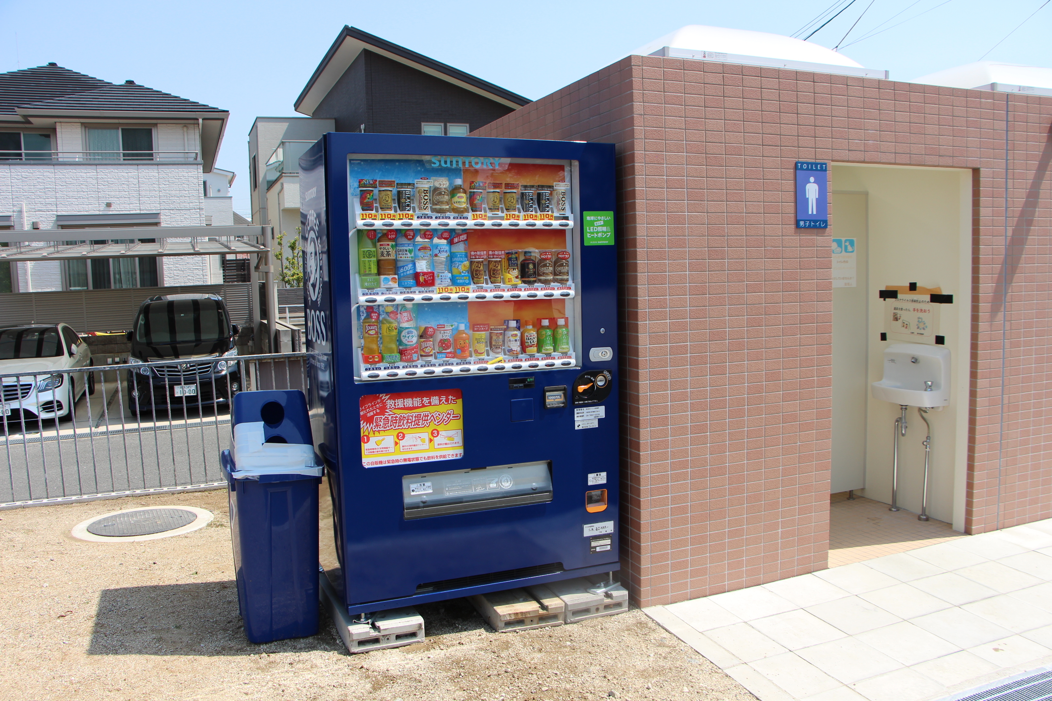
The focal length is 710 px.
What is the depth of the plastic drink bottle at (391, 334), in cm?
376.0
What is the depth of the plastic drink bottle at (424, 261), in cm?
378.1
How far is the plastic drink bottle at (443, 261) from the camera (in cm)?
382.4
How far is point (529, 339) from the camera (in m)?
4.012
